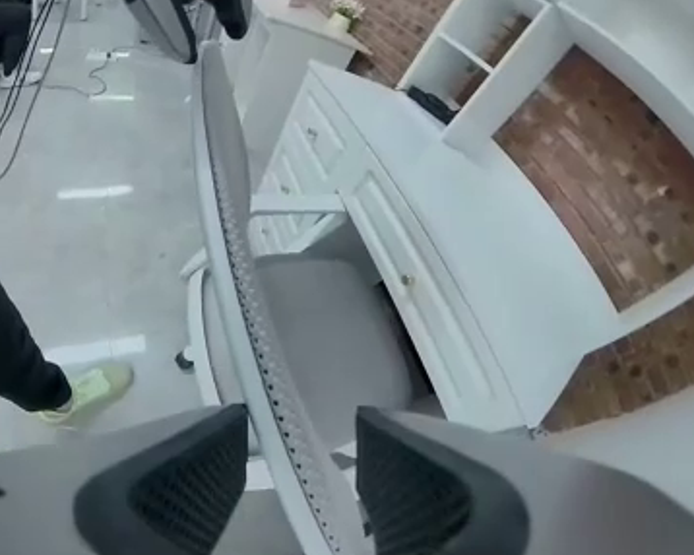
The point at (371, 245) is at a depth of 25.1 inches.
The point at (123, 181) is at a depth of 40.1 inches.
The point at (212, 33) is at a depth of 70.9 inches.
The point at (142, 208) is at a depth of 40.1 inches.
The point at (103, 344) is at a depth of 28.9 inches.
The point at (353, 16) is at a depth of 51.1 inches.
